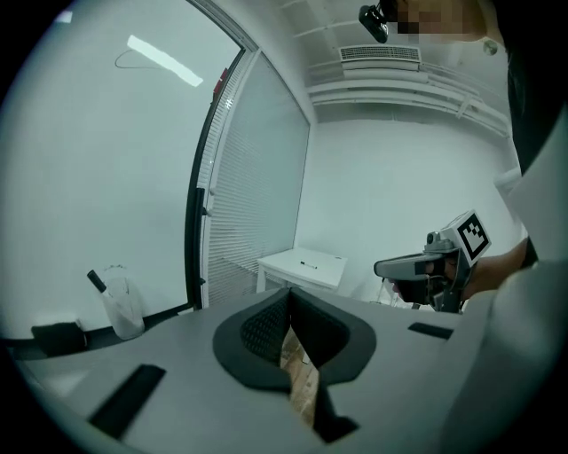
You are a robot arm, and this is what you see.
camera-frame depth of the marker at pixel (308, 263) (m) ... 1.09
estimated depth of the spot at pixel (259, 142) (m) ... 0.85
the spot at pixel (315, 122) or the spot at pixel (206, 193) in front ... spot at pixel (206, 193)
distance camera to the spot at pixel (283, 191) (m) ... 1.25
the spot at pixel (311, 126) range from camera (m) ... 1.58
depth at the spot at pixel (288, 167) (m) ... 1.27
